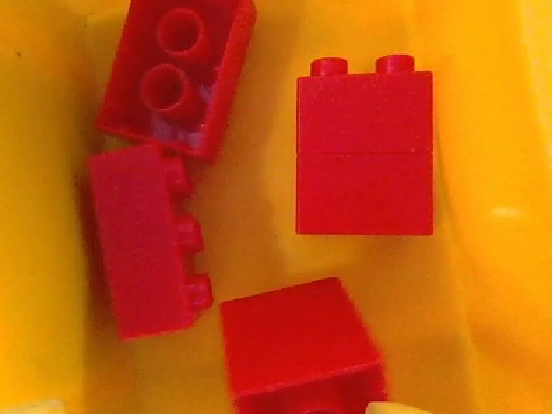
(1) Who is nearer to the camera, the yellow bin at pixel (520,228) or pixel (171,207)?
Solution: The yellow bin at pixel (520,228)
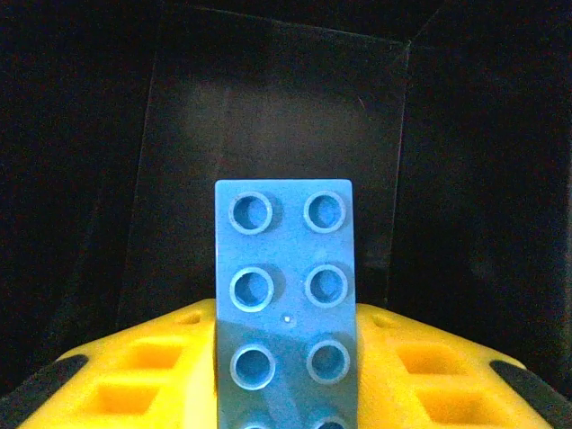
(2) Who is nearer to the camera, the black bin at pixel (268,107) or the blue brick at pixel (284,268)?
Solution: The blue brick
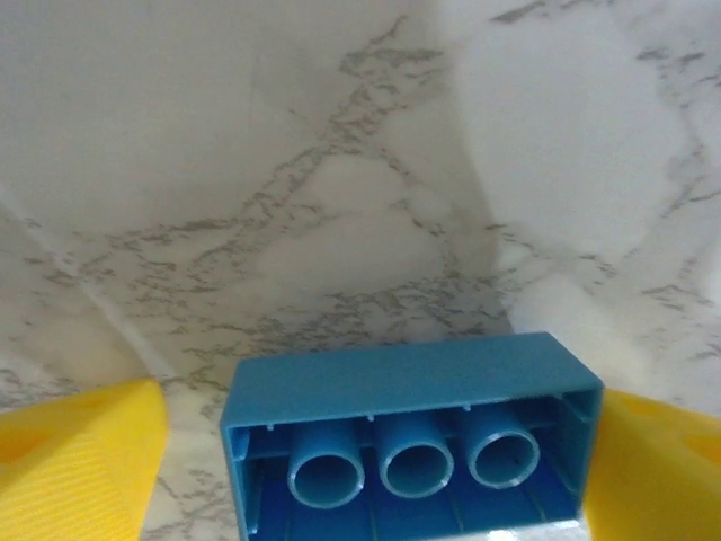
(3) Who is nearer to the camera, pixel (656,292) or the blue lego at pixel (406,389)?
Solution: The blue lego at pixel (406,389)
